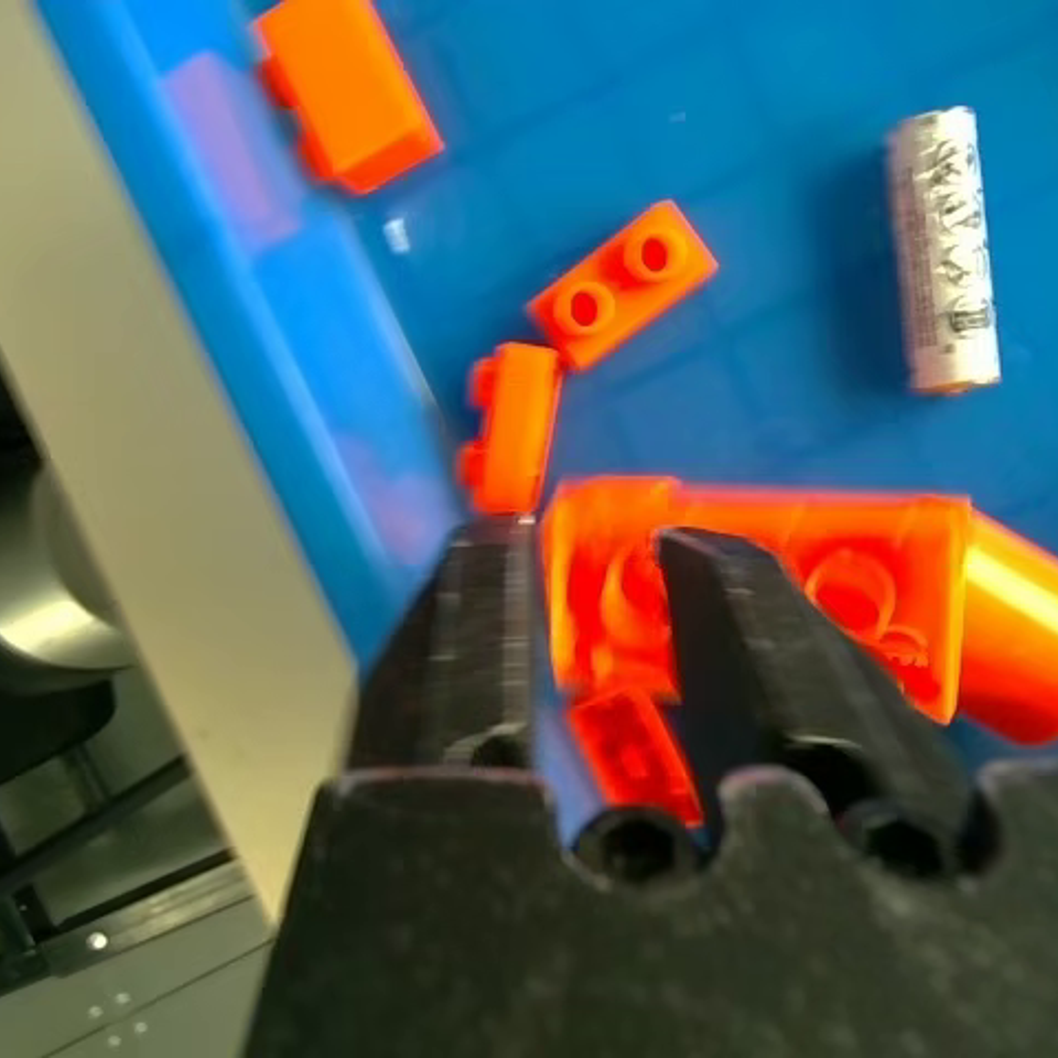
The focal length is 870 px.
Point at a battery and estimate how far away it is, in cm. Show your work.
Location: (933, 155)
Edge pixels: (928, 112), (957, 390)
Apparent span = sqrt((957 - 928)**2 + (390 - 112)**2) = 280 px
True span ~ 4.9 cm
Depth = focal length * true span / apparent span = 870 * 4.9 / 280 = 15.2 cm
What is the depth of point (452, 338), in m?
0.171
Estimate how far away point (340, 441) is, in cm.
9.9
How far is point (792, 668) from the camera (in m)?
0.077
